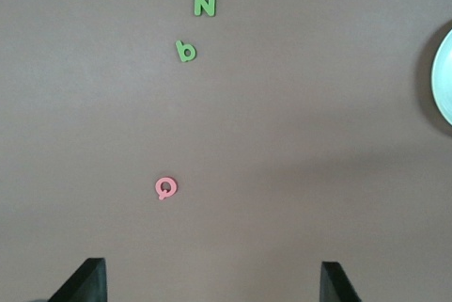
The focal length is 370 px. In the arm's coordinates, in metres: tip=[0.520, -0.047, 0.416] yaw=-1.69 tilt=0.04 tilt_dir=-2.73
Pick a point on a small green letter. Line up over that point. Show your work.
Small green letter: pixel (182, 47)
Where the gripper would land: (225, 149)
Gap right in the picture ≈ -0.062 m
Gap up in the picture ≈ 0.158 m
Picture right, in the arm's axes = (cos(yaw), sin(yaw)) = (cos(-1.69), sin(-1.69)) = (-0.119, -0.993)
Picture up, in the arm's axes = (-sin(yaw), cos(yaw)) = (0.993, -0.119)
Move = gap right × picture right + gap up × picture up = -0.062 × (-0.119, -0.993) + 0.158 × (0.993, -0.119) = (0.164, 0.043) m
New position = tip + move = (0.520, -0.047) + (0.164, 0.043) = (0.684, -0.004) m
Distance to move = √(0.164² + 0.043²) = 0.170 m
Lined up before the move (within 0.02 m)? 0.170 ≥ 0.02, so no
